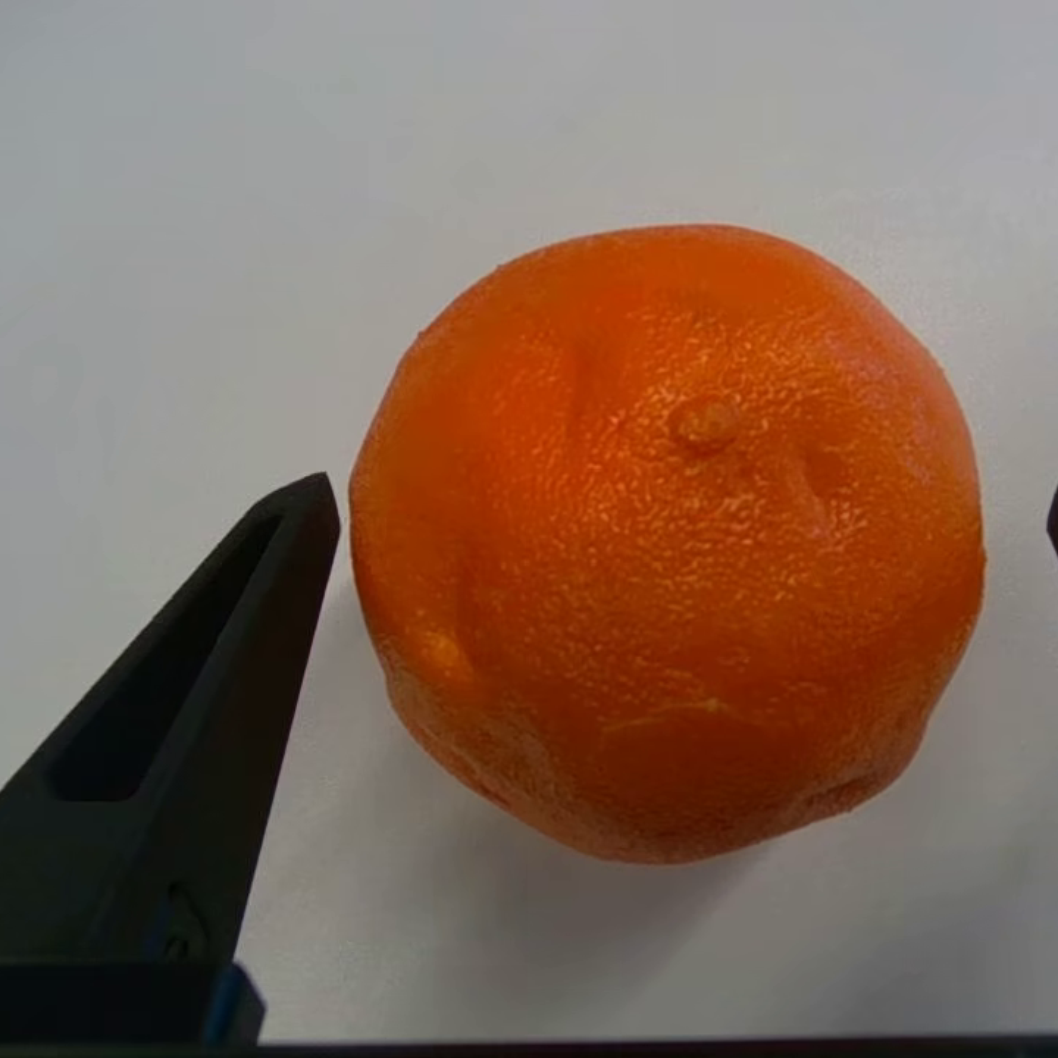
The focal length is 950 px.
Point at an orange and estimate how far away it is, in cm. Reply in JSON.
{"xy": [663, 490], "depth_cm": 8.5}
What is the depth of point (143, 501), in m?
0.16
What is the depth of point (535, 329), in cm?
9.4
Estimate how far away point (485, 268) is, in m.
0.17
